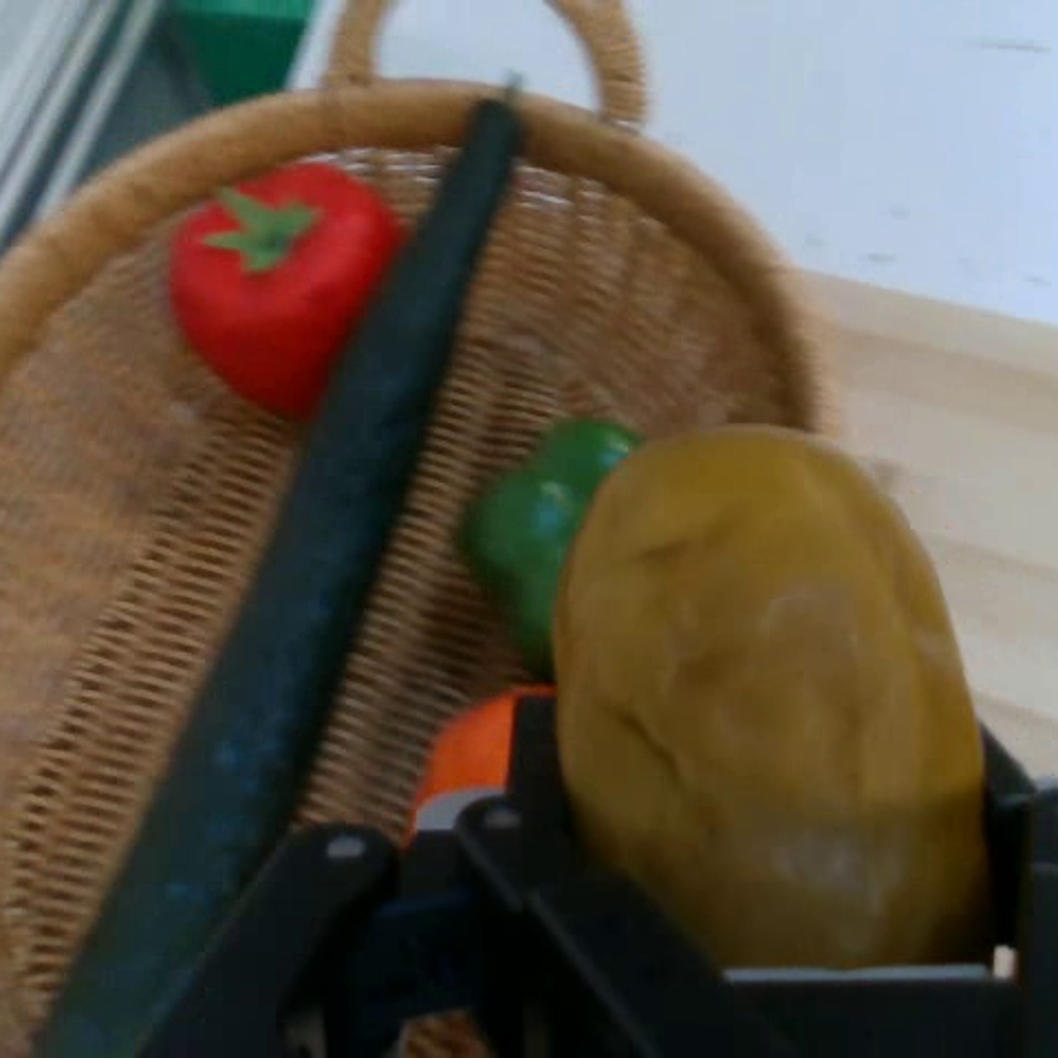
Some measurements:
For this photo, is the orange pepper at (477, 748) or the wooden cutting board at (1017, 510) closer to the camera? The orange pepper
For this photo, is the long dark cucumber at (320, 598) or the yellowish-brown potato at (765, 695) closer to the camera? The yellowish-brown potato
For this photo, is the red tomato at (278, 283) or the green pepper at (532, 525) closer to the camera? The green pepper
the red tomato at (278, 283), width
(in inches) About 2.5 in
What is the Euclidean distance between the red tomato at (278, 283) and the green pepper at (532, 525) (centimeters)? About 12.0 cm
